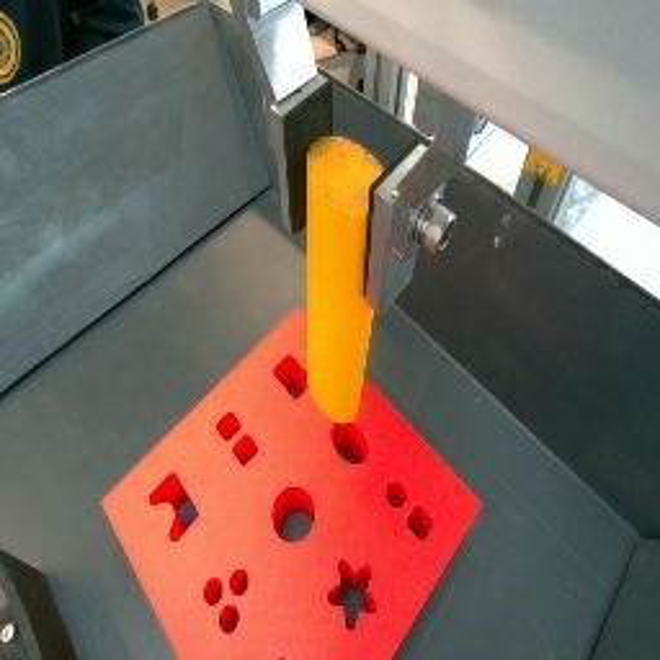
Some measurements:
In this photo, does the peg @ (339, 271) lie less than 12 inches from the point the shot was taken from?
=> Yes.
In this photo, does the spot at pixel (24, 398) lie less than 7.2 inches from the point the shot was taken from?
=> No.
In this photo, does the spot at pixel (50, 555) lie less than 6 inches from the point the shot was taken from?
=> No.
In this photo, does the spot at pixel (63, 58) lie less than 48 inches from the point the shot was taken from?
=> Yes.
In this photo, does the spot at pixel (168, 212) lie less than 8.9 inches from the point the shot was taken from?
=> No.
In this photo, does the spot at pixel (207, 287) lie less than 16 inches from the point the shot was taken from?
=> No.
